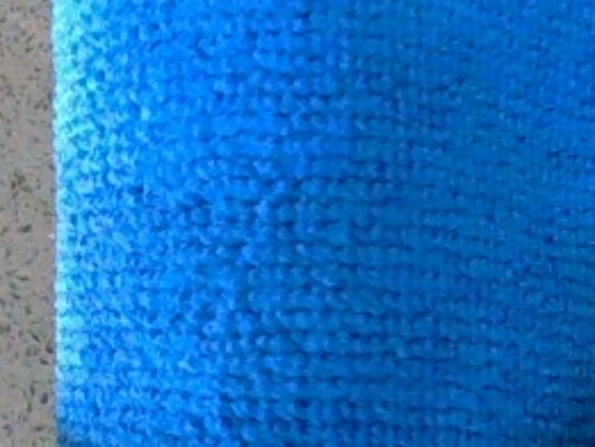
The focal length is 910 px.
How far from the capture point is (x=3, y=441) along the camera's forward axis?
0.254 metres

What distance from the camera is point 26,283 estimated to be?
0.265 m

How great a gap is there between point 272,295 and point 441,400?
1.9cm

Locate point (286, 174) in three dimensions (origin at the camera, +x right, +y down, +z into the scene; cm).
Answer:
(-0.1, -0.4, 8.4)

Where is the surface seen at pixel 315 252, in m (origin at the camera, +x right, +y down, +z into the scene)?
(0.002, 0.003, 0.083)

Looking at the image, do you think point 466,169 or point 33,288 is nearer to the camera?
point 466,169

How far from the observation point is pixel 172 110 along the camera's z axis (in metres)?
0.087

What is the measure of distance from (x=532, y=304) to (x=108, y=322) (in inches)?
1.71

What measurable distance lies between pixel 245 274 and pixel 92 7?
33 mm

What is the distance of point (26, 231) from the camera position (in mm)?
269

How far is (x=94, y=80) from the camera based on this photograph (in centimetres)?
9.2

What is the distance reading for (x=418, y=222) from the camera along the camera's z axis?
0.290 feet

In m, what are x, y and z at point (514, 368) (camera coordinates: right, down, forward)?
(0.021, 0.014, 0.092)

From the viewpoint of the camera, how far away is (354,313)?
0.272 feet

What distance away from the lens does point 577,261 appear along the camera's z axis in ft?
0.333

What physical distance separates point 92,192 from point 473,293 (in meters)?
0.039

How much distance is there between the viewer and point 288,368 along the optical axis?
0.081m

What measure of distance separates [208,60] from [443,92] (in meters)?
0.024

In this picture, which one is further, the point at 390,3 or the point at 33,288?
the point at 33,288

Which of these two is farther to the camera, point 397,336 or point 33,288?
point 33,288
